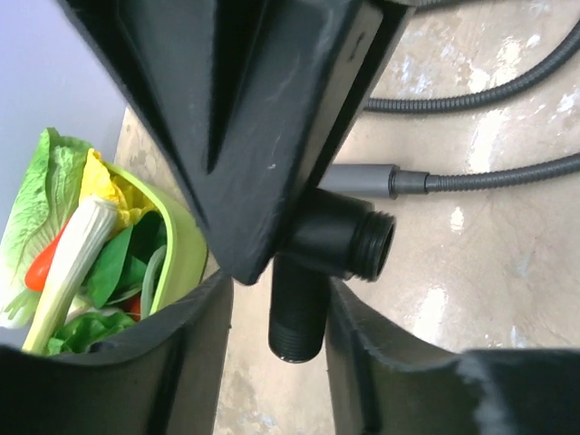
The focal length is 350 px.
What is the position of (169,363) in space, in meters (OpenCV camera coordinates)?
(-0.026, 0.029, 0.072)

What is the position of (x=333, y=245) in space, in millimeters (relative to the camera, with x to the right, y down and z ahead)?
(10, 7, 95)

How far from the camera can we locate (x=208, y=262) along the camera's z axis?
0.468 meters

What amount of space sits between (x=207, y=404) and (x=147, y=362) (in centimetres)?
4.8

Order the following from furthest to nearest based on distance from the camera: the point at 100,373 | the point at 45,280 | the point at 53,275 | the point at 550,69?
the point at 45,280, the point at 53,275, the point at 550,69, the point at 100,373

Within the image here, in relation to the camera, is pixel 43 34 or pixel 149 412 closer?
pixel 149 412

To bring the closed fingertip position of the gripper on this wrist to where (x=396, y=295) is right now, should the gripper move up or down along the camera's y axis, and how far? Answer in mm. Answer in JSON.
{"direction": "down", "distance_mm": 46}

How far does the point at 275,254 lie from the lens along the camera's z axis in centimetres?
10.3

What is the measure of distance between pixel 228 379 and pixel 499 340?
30.7 centimetres

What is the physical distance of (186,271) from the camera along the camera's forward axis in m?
0.427

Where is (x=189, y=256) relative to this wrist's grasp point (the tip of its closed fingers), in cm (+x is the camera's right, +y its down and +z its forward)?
(-12.0, 2.0, 27.8)

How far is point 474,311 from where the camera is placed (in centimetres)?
29.1

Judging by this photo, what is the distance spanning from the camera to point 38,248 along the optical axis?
1.558ft

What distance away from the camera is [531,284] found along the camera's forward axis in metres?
0.270

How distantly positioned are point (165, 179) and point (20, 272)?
22.9cm

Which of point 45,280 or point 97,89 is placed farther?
point 97,89

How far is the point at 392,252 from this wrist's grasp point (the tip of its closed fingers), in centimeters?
21.0

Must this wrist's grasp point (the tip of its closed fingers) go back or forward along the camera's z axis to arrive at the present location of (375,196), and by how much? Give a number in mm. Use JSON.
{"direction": "forward", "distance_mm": 172}

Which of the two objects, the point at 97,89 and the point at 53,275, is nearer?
the point at 53,275

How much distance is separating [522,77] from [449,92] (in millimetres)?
58

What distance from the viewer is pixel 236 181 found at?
0.086 m

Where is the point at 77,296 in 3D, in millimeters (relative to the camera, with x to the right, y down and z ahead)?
(-271, 95, 434)

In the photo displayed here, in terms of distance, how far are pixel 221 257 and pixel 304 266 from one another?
1.00 inches

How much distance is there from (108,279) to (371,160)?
1.057 feet

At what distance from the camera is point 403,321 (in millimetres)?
321

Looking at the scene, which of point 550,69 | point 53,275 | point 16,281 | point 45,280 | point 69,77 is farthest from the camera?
point 69,77

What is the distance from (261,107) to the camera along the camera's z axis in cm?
7.3
